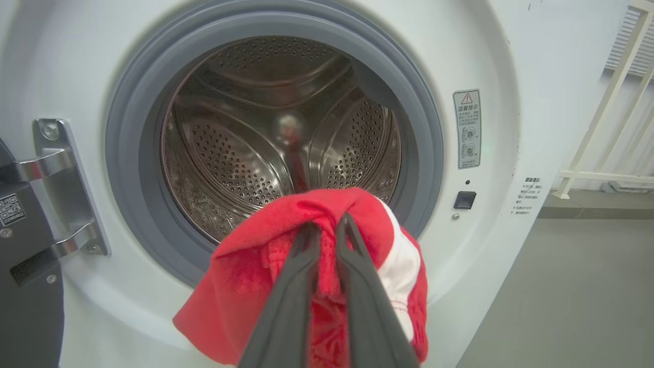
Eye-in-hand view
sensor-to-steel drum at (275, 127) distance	22.6in
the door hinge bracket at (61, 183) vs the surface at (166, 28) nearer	the surface at (166, 28)
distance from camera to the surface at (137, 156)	8.6in
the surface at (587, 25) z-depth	7.9in
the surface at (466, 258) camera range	12.5in
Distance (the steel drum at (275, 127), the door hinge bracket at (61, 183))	16.2in
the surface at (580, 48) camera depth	8.3in
